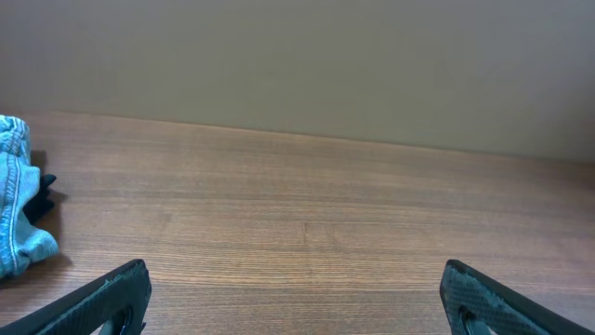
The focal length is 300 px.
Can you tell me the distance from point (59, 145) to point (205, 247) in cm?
31.6

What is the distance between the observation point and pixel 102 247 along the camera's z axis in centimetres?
30.4

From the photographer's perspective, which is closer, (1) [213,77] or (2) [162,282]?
(2) [162,282]

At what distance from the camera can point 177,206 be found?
1.235 ft

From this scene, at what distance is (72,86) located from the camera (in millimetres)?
532

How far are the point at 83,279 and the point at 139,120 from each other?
0.37 m

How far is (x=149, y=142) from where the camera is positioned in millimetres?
501

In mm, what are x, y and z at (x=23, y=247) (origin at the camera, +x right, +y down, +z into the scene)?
(-227, 65, 246)

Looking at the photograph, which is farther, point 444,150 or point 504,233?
point 444,150

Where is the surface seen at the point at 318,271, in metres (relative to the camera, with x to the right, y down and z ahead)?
(0.021, 0.110, 0.322)

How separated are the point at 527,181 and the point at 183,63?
0.70 metres

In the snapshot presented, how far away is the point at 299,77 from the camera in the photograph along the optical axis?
0.57m

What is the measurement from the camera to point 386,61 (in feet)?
1.85

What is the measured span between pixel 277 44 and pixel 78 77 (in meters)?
0.36

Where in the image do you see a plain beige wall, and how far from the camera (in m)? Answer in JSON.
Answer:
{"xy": [307, 64], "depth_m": 0.553}

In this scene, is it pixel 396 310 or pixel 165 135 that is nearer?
pixel 396 310

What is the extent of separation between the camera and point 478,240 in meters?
0.41

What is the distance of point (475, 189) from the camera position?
0.54m
